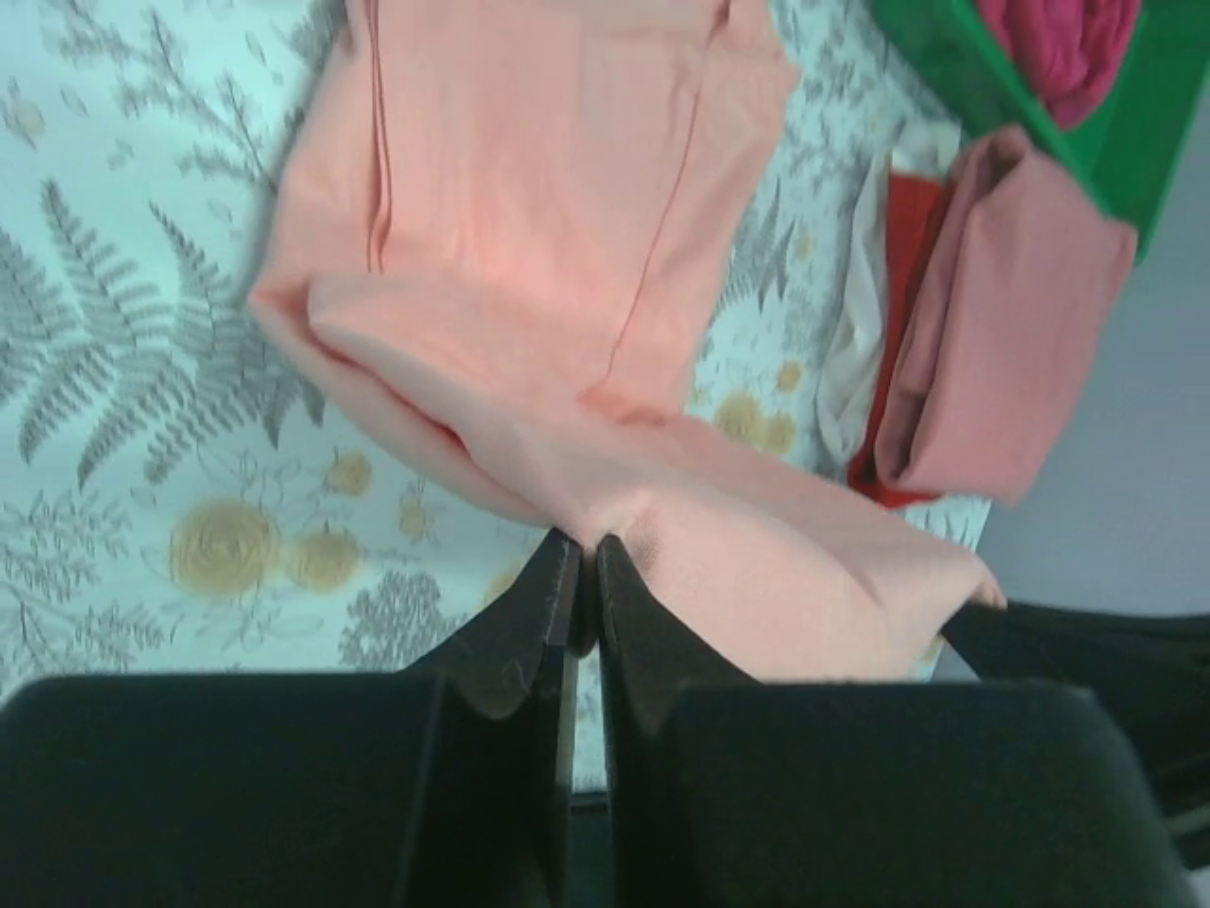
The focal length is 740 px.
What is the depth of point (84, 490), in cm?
26.1
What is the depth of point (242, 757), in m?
0.03
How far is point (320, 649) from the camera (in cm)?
32.7
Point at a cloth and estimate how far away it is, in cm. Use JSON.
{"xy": [1027, 273], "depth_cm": 45.8}
